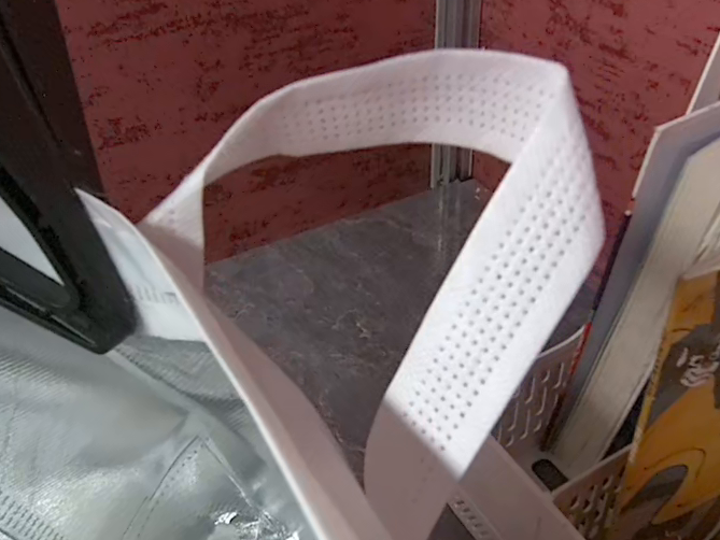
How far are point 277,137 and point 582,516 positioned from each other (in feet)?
1.020

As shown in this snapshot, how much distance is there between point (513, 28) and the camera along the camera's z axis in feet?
2.288

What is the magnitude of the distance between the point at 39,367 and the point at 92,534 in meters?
0.076

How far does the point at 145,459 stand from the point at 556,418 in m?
0.291

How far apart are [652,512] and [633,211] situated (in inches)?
5.51

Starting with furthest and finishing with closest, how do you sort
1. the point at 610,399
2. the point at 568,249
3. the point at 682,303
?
1. the point at 610,399
2. the point at 682,303
3. the point at 568,249

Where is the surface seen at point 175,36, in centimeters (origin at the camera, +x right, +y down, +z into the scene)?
(-15.1, -18.0, 63.3)

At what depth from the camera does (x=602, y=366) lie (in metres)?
0.407

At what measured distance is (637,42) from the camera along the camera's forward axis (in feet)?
1.859

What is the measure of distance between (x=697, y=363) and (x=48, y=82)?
0.252 m

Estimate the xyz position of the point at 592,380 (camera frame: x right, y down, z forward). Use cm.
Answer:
(14.0, 6.2, 42.0)

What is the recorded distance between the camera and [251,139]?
0.559ft

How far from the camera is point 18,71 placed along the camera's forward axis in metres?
0.167

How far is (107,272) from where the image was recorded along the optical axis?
17.7cm

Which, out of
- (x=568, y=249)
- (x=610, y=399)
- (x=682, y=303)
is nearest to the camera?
(x=568, y=249)

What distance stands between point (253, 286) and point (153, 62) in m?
0.193

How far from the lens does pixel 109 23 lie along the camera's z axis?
60.5 centimetres

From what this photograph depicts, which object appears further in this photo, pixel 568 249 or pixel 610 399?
pixel 610 399

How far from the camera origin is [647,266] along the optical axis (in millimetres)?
356

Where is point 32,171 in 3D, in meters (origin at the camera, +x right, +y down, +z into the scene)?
(-0.070, -0.019, 0.164)

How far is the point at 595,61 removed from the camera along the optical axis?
0.614 meters

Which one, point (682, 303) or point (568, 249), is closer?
point (568, 249)
